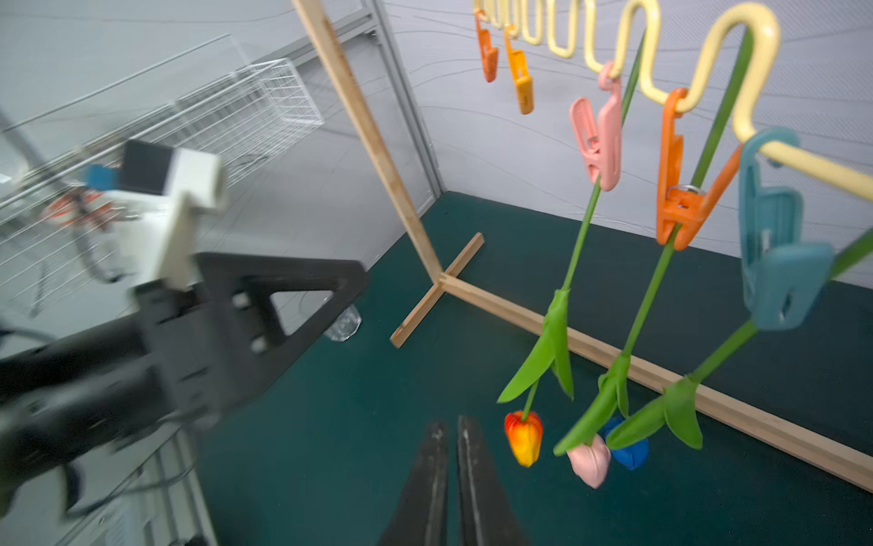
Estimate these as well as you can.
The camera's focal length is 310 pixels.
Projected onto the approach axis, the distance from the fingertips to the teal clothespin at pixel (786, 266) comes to 4 centimeters.
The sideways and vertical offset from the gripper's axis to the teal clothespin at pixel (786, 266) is 12 centimeters right and 4 centimeters up.
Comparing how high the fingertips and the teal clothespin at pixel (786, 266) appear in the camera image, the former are lower.
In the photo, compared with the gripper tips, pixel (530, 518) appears lower.
